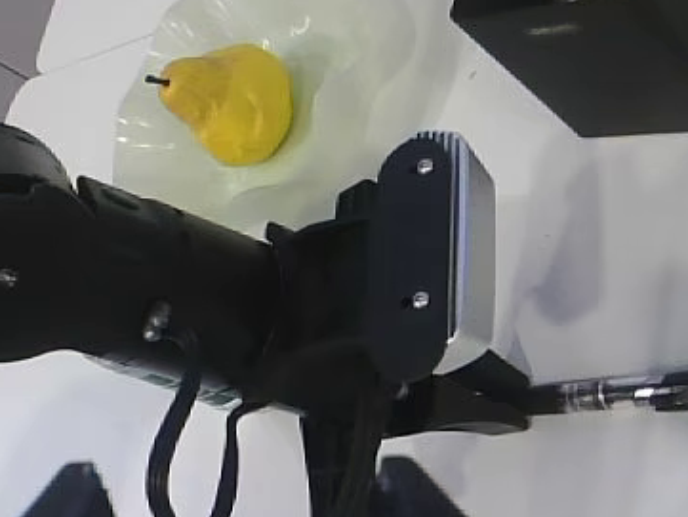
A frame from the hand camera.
Query: How far to go forward till I'm level with the yellow pear, in centimetres? Roughly is fine.
Result: 45 centimetres
Query: Does the direction the gripper faces take it within 3.5 centimetres of the yellow pear?
Result: No
